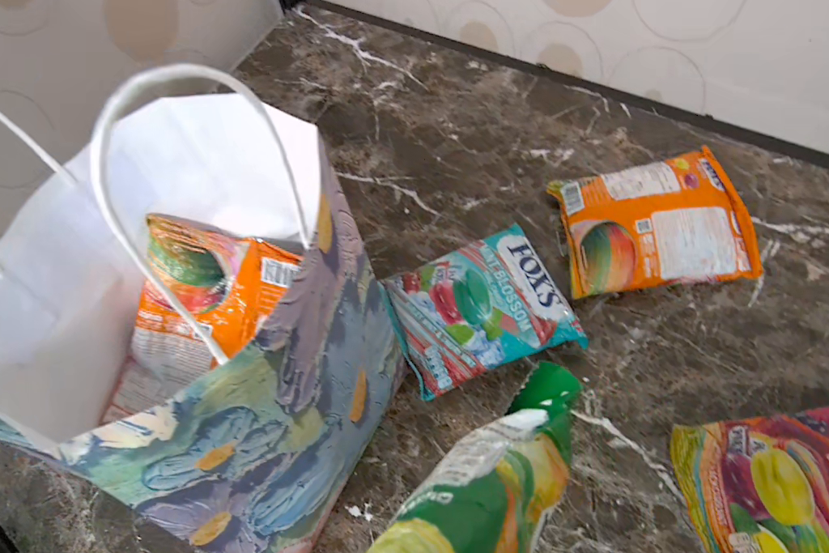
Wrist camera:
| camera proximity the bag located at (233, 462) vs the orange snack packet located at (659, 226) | the bag |
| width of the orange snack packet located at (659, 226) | 15 centimeters |
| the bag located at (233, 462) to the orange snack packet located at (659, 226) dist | 41 centimeters |
